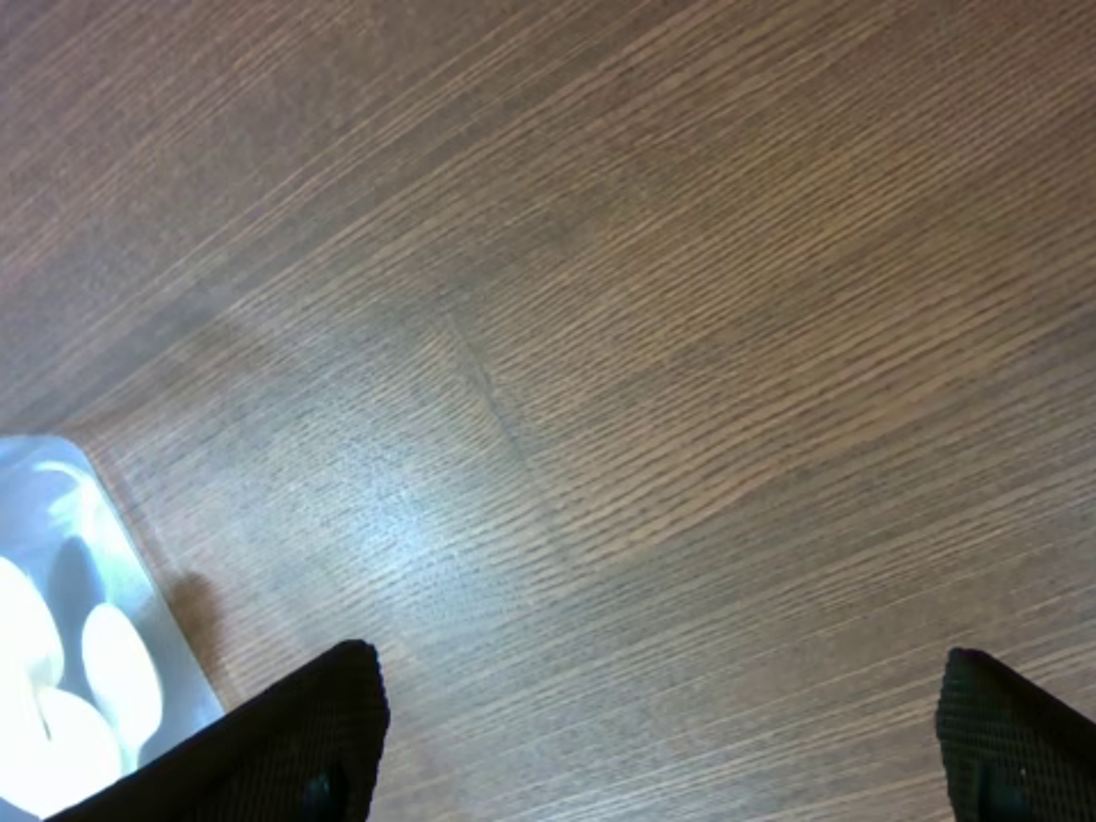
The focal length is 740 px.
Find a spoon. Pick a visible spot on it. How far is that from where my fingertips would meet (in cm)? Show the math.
Where the fingertips would meet: pixel (658, 680), depth ≈ 9.5 cm
Spoon: pixel (115, 654), depth ≈ 27.6 cm
Ahead = object depth − fingertip depth = 27.6 − 9.5 = 18.1 cm
Right of the fingertips ≈ -20.5 cm
Down from the fingertips ≈ 5.8 cm
Total distance = √(ahead² + right² + down²) = √(18.1² + (-20.5)² + 5.8²) = 28.0 cm
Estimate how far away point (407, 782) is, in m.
0.275
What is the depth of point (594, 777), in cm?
25.8
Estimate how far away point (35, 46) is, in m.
0.276
